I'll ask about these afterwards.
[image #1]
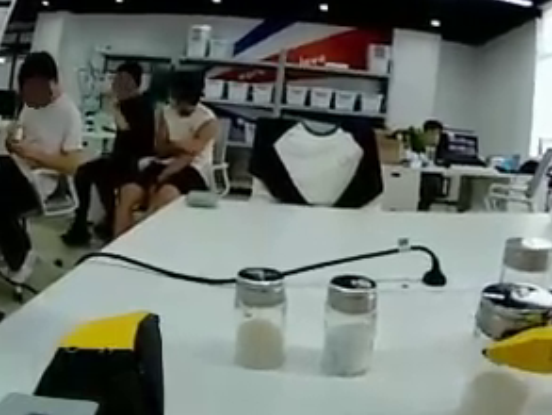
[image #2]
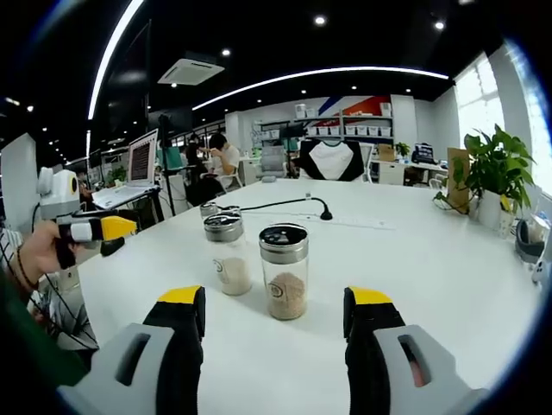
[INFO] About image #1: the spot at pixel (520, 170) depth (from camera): 298 centimetres
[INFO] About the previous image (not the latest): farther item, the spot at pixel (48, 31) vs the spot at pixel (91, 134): the spot at pixel (48, 31)
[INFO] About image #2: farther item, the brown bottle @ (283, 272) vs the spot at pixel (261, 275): the spot at pixel (261, 275)
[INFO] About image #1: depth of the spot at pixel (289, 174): 130 centimetres
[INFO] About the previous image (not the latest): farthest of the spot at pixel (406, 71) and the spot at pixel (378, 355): the spot at pixel (406, 71)
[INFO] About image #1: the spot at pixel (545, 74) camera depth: 330 centimetres
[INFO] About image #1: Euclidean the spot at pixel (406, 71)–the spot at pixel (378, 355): 505 centimetres
